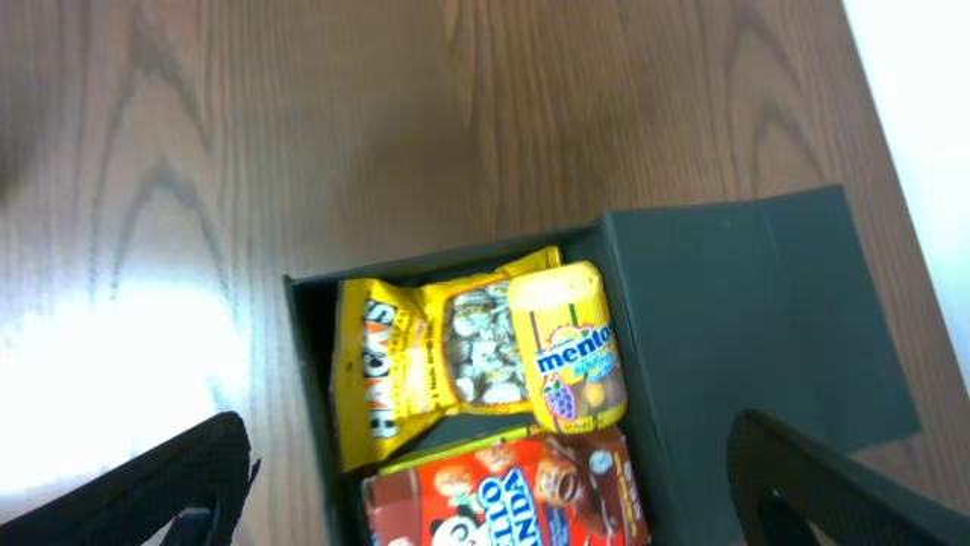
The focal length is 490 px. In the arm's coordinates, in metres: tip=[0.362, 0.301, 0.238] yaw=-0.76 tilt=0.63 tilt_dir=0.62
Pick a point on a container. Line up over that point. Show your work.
Container: at (311, 396)
Going straight down, the gripper lands at: (436, 392)
Offset right in the picture ≈ -0.066 m
Offset up in the picture ≈ 0.000 m
Picture right, in the arm's axes = (cos(yaw), sin(yaw)) = (cos(-0.76), sin(-0.76)) = (0.725, -0.689)
Picture up, in the arm's axes = (-sin(yaw), cos(yaw)) = (0.689, 0.725)
Move = offset right · picture right + offset up · picture up = -0.066 · (0.725, -0.689) + 0.000 · (0.689, 0.725) = (-0.048, 0.045) m
Goal = tip + move = (0.362, 0.301) + (-0.048, 0.045) = (0.314, 0.346) m
Distance to move = √((-0.048)² + 0.045²) = 0.066 m
Already lined up (within 0.02 m)? 0.066 ≥ 0.02, so no
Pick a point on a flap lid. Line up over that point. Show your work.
Flap lid: at (758, 317)
Going straight down, the gripper lands at: (436, 392)
Offset right in the picture ≈ 0.226 m
Offset up in the picture ≈ 0.049 m
Picture right, in the arm's axes = (cos(yaw), sin(yaw)) = (cos(-0.76), sin(-0.76)) = (0.725, -0.689)
Picture up, in the arm's axes = (-sin(yaw), cos(yaw)) = (0.689, 0.725)
Move = offset right · picture right + offset up · picture up = 0.226 · (0.725, -0.689) + 0.049 · (0.689, 0.725) = (0.198, -0.120) m
Goal = tip + move = (0.362, 0.301) + (0.198, -0.120) = (0.560, 0.181) m
Distance to move = √(0.198² + (-0.120)²) = 0.232 m
Already lined up (within 0.02 m)? 0.232 ≥ 0.02, so no
